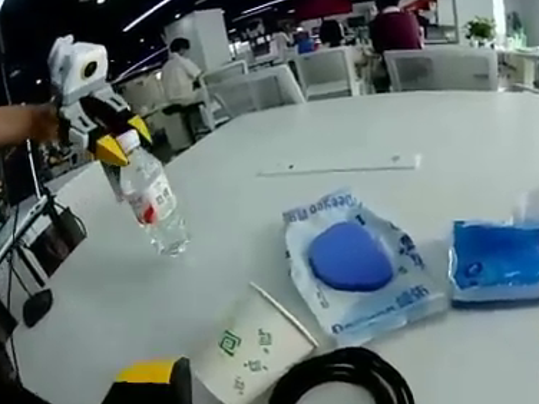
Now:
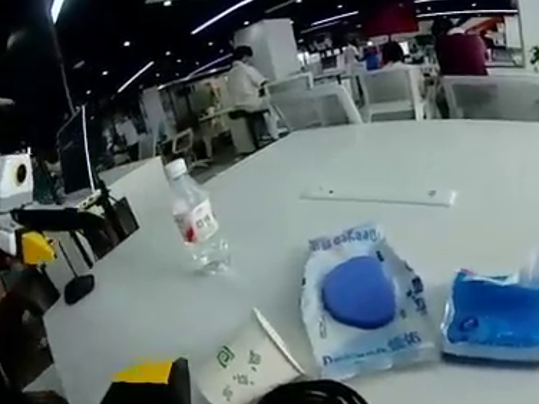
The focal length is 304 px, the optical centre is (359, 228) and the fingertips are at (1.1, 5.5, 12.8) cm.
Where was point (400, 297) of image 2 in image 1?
[393, 256]
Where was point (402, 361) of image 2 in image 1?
[415, 316]
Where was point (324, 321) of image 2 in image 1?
[321, 291]
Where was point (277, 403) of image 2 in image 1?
[296, 385]
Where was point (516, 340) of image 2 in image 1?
[520, 279]
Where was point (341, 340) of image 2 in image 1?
[346, 306]
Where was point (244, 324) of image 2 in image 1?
[242, 302]
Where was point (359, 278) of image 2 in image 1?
[345, 243]
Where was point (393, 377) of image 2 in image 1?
[408, 334]
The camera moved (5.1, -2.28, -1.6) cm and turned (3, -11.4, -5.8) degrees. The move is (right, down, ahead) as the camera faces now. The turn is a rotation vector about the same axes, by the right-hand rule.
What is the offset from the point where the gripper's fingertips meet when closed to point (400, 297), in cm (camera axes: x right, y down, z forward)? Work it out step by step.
Same point in image 1: (393, 256)
Lens distortion: small
Corrected for the turn = (393, 256) rotated by (-3, 11.4, 5.8) degrees = (453, 280)
Disparity in x = 453 - 400 = 53 px
Pixels from centre = 453 - 359 = 94 px
Depth = (focal length * move right - pixels from centre * move ahead) / disparity = (304 * 5.1 - 94 * (-1.6)) / 53 = (1550.4 - (-150.4)) / 53 = 1700.8 / 53 = 32.1 cm
Right of the camera: about 4.4 cm
Down from the camera: about 7.5 cm
From the fingertips = (right, down, depth) - fingertips = (4.4, 7.5, 32.1) - (1.1, 5.5, 12.8) = (3.3, 2.0, 19.3) cm
Between the fingers? no
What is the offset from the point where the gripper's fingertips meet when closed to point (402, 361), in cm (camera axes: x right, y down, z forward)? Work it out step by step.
Same point in image 1: (415, 316)
Lens distortion: small
Corrected for the turn = (415, 316) rotated by (-3, 11.4, 5.8) degrees = (471, 348)
Disparity in x = 471 - 402 = 69 px
Pixels from centre = 471 - 359 = 112 px
Depth = (focal length * move right - pixels from centre * move ahead) / disparity = (304 * 5.1 - 112 * (-1.6)) / 69 = (1550.4 - (-179.2)) / 69 = 1729.6 / 69 = 25.1 cm
Right of the camera: about 3.8 cm
Down from the camera: about 11.9 cm
From the fingertips = (right, down, depth) - fingertips = (3.8, 11.9, 25.1) - (1.1, 5.5, 12.8) = (2.7, 6.4, 12.3) cm
Between the fingers? no
